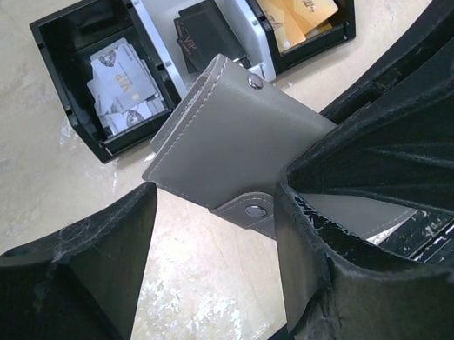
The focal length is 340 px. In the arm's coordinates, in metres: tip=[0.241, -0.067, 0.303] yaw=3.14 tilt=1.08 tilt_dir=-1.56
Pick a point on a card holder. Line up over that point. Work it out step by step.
Card holder: pixel (230, 141)
Going straight down, the gripper lands at: (216, 191)
Offset right in the image ≈ 0.007 m
Offset up in the image ≈ 0.018 m
Image right, in the arm's axes = (cos(yaw), sin(yaw)) = (cos(3.14), sin(3.14)) = (-1.000, 0.002)
Image up, in the arm's axes = (-sin(yaw), cos(yaw)) = (-0.002, -1.000)
Move = offset right · image right + offset up · image up = 0.007 · (-1.000, 0.002) + 0.018 · (-0.002, -1.000) = (-0.007, -0.018) m
New position = tip + move = (0.241, -0.067) + (-0.007, -0.018) = (0.234, -0.085) m
Length of the move = √((-0.007)² + (-0.018)²) = 0.019 m
Lined up already (within 0.02 m)? 0.019 < 0.02, so yes
